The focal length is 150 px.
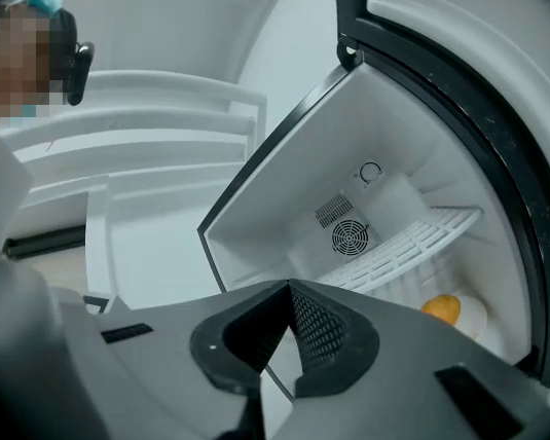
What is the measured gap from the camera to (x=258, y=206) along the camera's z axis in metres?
0.295

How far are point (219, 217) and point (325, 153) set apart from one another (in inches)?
8.38

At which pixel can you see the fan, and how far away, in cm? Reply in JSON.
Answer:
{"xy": [351, 240], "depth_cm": 32.9}

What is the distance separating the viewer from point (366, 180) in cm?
29.7

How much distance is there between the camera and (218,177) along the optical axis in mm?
1037

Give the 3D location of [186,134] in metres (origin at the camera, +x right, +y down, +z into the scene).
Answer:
(-0.570, -0.525, 0.828)

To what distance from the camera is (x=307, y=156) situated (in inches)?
8.67

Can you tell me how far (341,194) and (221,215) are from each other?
262mm

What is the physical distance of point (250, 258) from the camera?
1.126 ft

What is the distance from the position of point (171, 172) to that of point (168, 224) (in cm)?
37.7

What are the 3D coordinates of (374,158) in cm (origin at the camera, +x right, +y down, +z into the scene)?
(21.6, -13.1, 27.9)

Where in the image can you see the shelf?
[403, 250]

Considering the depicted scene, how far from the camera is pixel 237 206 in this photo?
0.854 ft

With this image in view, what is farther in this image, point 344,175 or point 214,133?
point 214,133

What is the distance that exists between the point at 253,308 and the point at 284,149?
17.6 centimetres

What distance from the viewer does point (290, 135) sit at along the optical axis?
0.170 metres

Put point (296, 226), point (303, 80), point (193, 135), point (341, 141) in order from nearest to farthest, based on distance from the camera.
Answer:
point (341, 141)
point (296, 226)
point (303, 80)
point (193, 135)

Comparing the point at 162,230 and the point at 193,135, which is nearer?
the point at 162,230

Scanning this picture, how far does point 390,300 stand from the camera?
11.10 inches
